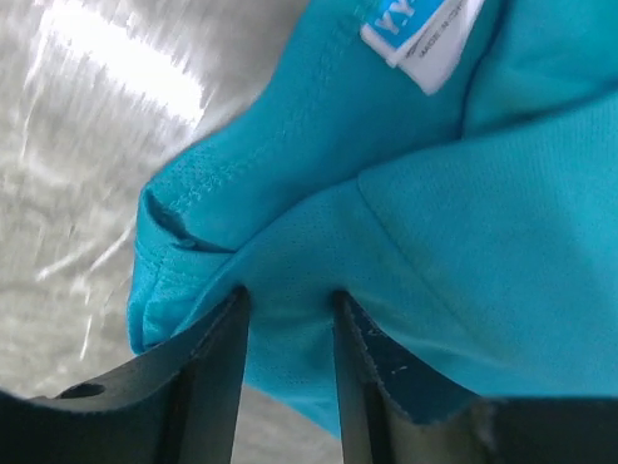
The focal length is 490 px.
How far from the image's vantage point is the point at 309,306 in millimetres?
148

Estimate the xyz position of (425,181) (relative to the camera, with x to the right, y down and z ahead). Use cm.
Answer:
(3.1, -1.3, 13.0)

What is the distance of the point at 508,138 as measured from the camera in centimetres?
12.4

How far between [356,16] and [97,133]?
70 millimetres

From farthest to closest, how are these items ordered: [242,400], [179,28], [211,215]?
[242,400]
[211,215]
[179,28]

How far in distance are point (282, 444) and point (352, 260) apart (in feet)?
0.299

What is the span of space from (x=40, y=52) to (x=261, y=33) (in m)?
0.052

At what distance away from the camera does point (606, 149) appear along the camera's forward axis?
0.413 ft

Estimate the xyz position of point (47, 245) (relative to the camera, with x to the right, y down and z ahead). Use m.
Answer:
(-0.076, 0.004, 0.141)

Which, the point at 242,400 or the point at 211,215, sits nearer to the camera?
the point at 211,215

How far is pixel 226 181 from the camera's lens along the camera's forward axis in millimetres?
129

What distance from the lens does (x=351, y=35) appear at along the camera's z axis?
11.2 cm

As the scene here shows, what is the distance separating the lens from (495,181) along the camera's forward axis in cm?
13.0

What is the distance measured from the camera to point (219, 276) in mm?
139

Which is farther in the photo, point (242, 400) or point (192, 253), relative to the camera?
point (242, 400)

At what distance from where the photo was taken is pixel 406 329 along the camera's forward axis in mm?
154

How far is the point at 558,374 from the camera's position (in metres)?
0.165

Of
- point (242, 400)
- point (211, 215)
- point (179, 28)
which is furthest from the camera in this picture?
point (242, 400)

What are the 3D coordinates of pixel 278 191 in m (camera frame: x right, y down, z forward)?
(-0.008, -0.011, 0.131)

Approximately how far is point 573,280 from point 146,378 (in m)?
0.126

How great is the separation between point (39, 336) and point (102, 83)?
0.090 metres

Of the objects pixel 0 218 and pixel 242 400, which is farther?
pixel 242 400

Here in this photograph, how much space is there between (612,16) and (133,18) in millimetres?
109
